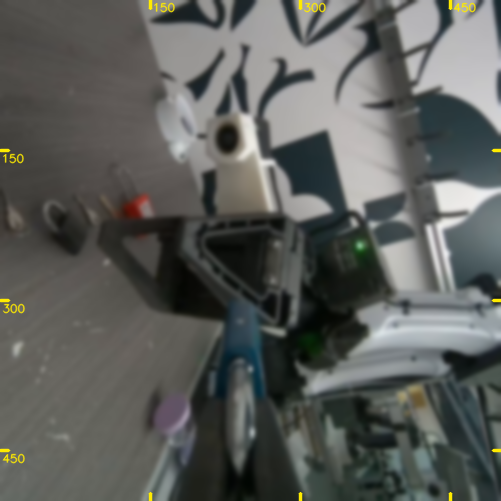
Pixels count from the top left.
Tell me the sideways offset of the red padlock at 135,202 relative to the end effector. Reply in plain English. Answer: From here, 122 mm left.
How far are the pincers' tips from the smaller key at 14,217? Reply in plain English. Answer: Roughly 271 mm.
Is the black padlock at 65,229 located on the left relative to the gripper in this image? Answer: yes
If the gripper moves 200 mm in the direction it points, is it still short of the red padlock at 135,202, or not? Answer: yes
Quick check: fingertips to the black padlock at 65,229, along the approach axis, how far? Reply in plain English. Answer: Estimated 231 mm.
